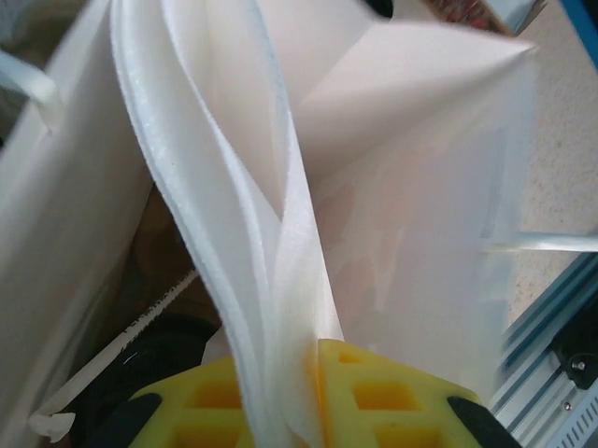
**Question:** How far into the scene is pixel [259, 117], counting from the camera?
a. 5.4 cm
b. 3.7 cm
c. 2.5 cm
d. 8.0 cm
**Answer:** d

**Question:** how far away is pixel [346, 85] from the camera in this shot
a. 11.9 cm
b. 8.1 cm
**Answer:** a

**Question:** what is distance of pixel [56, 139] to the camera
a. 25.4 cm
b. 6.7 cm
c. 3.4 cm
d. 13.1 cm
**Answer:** b

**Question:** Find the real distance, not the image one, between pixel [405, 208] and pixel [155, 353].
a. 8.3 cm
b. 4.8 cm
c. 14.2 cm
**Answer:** c

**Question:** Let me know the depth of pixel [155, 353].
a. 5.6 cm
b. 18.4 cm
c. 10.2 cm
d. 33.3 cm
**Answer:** b

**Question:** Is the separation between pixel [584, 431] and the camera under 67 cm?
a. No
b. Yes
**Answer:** b

